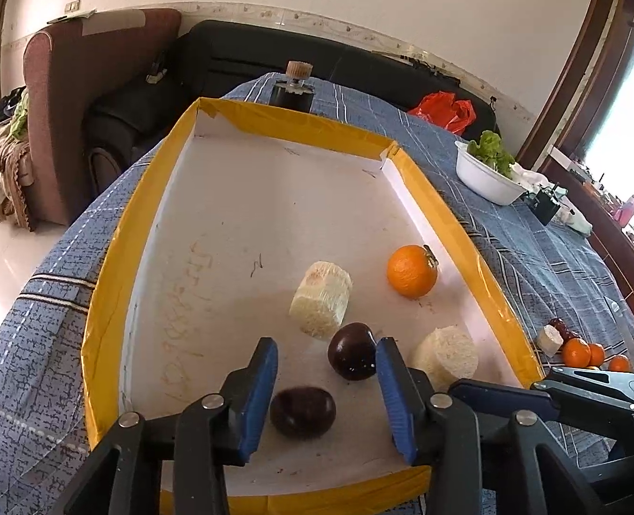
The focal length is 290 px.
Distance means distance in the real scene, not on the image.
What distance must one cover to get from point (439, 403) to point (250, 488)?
0.283ft

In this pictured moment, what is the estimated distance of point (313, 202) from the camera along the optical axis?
0.804ft

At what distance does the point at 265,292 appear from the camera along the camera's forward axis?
16.7 cm

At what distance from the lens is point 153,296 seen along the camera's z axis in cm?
14.1

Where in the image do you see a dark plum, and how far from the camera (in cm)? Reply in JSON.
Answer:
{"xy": [302, 412], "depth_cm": 10.7}

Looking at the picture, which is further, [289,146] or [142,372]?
[289,146]

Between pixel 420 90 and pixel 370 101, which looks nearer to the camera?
pixel 370 101

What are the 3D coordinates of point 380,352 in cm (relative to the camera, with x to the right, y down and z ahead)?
(2.5, 3.7, 10.9)

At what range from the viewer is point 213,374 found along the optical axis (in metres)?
0.124

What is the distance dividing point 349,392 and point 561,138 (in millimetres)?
1780

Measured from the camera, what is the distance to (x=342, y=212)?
9.79 inches

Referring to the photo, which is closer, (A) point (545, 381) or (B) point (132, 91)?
(A) point (545, 381)

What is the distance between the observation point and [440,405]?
0.070m

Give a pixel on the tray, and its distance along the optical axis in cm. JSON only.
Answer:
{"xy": [101, 329], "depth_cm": 9.0}

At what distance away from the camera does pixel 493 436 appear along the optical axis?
0.058 meters

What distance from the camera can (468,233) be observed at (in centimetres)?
29.2

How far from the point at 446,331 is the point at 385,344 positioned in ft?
0.195

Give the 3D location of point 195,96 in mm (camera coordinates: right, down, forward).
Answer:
(-633, -832, 1251)

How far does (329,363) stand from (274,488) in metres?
0.071
